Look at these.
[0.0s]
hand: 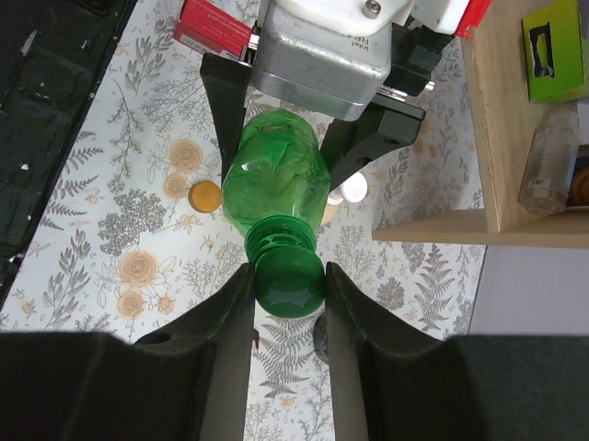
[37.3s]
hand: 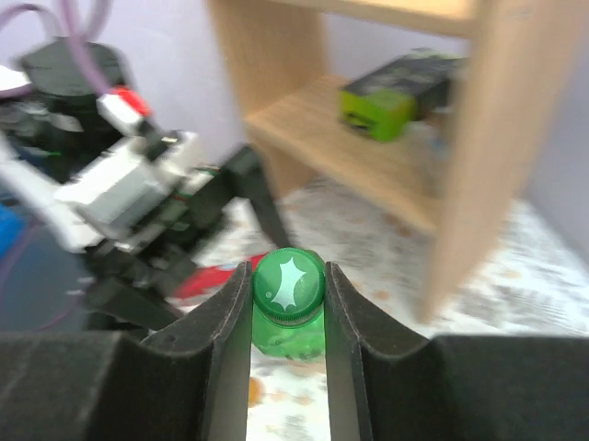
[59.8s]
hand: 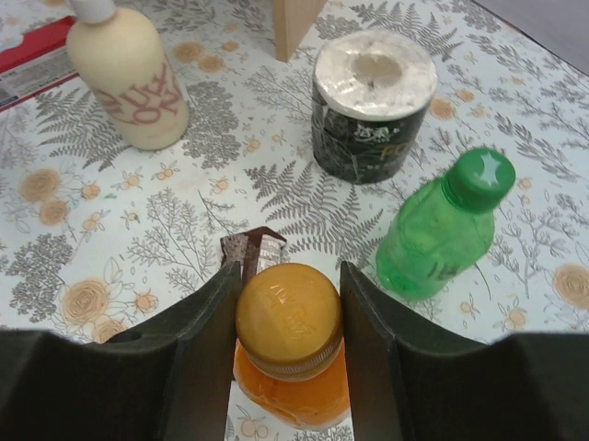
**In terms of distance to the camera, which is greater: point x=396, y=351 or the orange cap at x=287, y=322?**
the orange cap at x=287, y=322

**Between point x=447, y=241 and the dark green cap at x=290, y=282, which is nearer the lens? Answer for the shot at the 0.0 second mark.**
That would be the dark green cap at x=290, y=282.

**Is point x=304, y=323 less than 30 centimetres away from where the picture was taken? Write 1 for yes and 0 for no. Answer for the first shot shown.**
0

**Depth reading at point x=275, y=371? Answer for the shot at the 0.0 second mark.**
49.8 centimetres, roughly.

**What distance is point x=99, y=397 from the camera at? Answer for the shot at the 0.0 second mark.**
3.1 centimetres.

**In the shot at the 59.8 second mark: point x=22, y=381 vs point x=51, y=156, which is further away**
Point x=51, y=156 is farther.

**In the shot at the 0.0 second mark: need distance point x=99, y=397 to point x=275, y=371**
It comes to 50.3 centimetres.

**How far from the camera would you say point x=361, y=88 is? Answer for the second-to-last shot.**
51.3 centimetres from the camera.

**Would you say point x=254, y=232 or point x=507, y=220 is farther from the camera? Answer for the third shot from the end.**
Probably point x=507, y=220.

